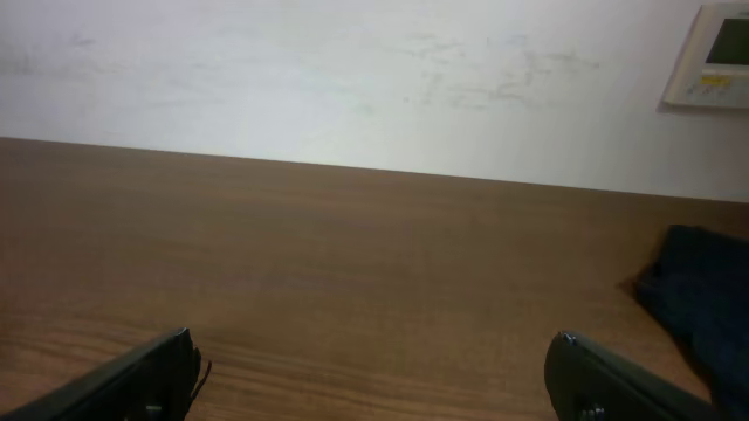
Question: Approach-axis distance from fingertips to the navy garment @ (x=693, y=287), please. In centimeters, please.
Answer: 22.6 centimeters or so.

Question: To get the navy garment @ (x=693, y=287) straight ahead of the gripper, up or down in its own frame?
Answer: For pointing at the navy garment @ (x=693, y=287), the required vertical shift in the gripper's frame is down.

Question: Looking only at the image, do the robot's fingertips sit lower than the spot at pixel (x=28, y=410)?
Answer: No.

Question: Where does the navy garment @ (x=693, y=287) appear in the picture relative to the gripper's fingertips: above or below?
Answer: The navy garment @ (x=693, y=287) appears above the gripper's fingertips in the picture.

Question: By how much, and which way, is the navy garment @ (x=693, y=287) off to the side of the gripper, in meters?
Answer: For the navy garment @ (x=693, y=287): 0.306 meters to the right.

